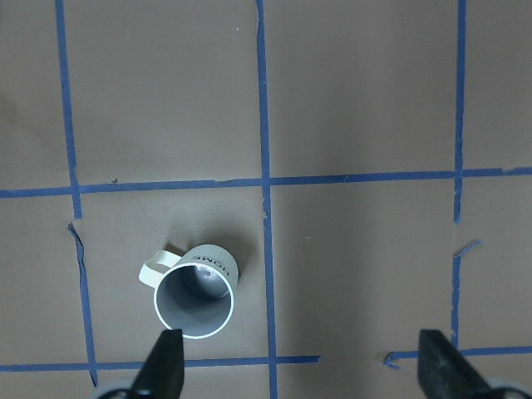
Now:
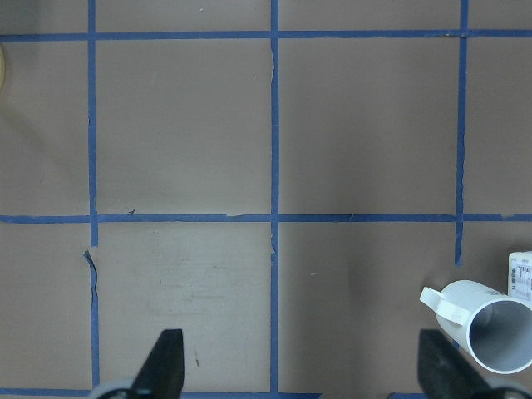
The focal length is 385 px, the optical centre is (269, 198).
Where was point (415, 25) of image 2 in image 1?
out of view
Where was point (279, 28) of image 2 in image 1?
out of view
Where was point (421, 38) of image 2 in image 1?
out of view
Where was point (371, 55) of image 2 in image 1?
out of view
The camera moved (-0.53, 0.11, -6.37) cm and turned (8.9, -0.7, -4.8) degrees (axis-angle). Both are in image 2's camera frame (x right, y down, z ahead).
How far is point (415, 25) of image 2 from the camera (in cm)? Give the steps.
Same point in image 1: out of view, so can't triangulate
Estimated depth ≈ 49.3 cm
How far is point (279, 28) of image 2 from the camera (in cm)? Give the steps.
Same point in image 1: out of view, so can't triangulate
Estimated depth ≈ 49.6 cm
